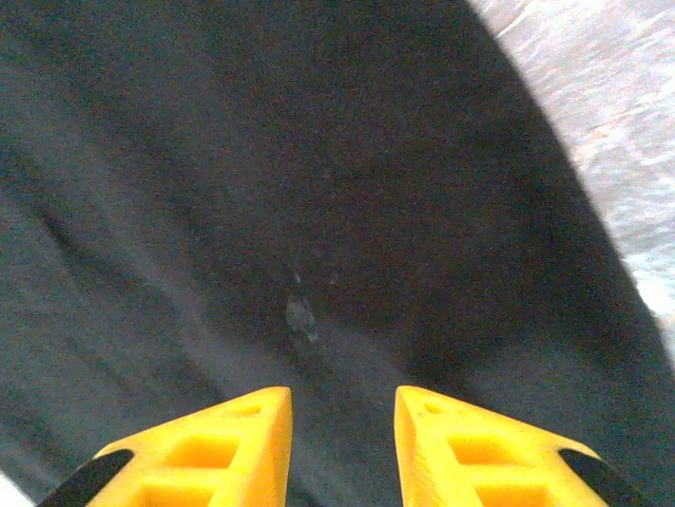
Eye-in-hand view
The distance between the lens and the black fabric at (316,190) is 10.8 centimeters.
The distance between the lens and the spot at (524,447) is 6.5 centimeters.
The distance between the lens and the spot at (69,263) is 13.6 centimeters.
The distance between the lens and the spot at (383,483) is 13.4 centimeters.
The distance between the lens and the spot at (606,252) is 9.7 centimeters.
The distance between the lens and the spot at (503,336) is 10.8 centimeters.
